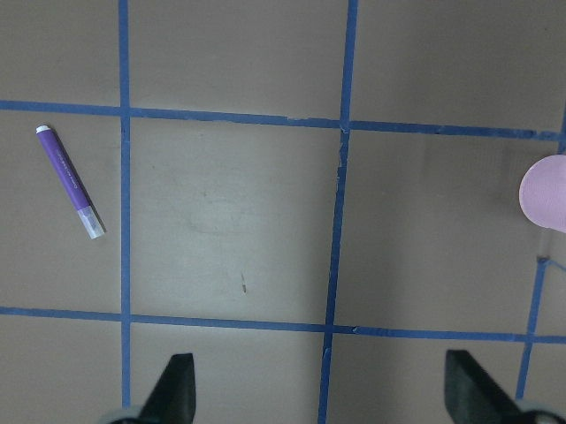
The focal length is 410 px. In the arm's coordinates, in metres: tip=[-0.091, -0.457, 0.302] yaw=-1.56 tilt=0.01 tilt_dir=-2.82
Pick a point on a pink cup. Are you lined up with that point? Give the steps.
Pink cup: at (543, 185)
Where the gripper would land: (297, 229)
Error right in the picture ≈ 0.255 m
Error up in the picture ≈ 0.048 m
Picture right, in the arm's axes = (cos(yaw), sin(yaw)) = (cos(-1.56), sin(-1.56)) = (0.011, -1.000)
Picture up, in the arm's axes = (-sin(yaw), cos(yaw)) = (1.000, 0.011)
Move = error right × picture right + error up × picture up = 0.255 × (0.011, -1.000) + 0.048 × (1.000, 0.011) = (0.051, -0.254) m
Goal = tip + move = (-0.091, -0.457) + (0.051, -0.254) = (-0.040, -0.711) m
Distance to move = √(0.051² + (-0.254)²) = 0.259 m
Lined up (within 0.02 m)? 0.259 ≥ 0.02, so no
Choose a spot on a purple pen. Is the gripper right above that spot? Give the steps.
Purple pen: at (54, 149)
Where the gripper would land: (297, 229)
Error right in the picture ≈ -0.263 m
Error up in the picture ≈ 0.096 m
Picture right, in the arm's axes = (cos(yaw), sin(yaw)) = (cos(-1.56), sin(-1.56)) = (0.011, -1.000)
Picture up, in the arm's axes = (-sin(yaw), cos(yaw)) = (1.000, 0.011)
Move = error right × picture right + error up × picture up = -0.263 × (0.011, -1.000) + 0.096 × (1.000, 0.011) = (0.093, 0.264) m
Goal = tip + move = (-0.091, -0.457) + (0.093, 0.264) = (0.002, -0.193) m
Distance to move = √(0.093² + 0.264²) = 0.280 m
Lined up (within 0.02 m)? 0.280 ≥ 0.02, so no
